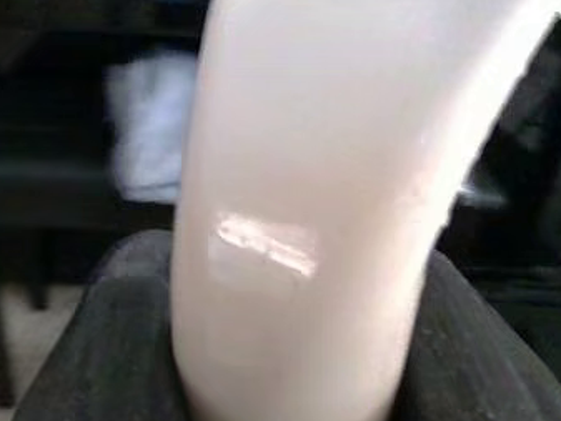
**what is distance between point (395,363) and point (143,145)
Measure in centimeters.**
72 centimeters

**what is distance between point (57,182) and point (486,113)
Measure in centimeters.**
78 centimeters

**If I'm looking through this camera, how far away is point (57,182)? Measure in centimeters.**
79 centimeters

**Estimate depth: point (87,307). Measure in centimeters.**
7 centimeters

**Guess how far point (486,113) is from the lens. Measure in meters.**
0.07 meters

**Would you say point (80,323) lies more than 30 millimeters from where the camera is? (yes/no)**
Yes

